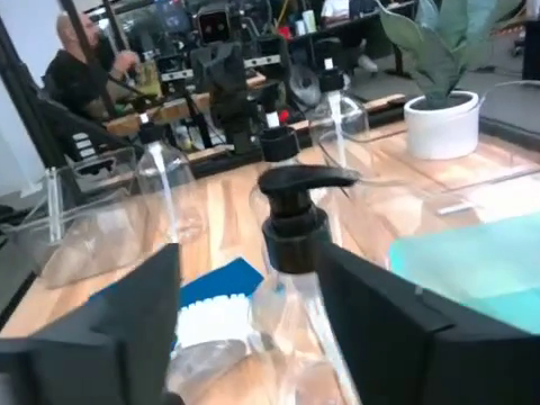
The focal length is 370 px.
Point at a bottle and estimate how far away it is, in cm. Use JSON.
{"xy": [171, 191], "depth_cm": 49.8}
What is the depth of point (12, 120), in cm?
385.7
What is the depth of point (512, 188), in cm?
42.3
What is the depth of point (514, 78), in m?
3.077
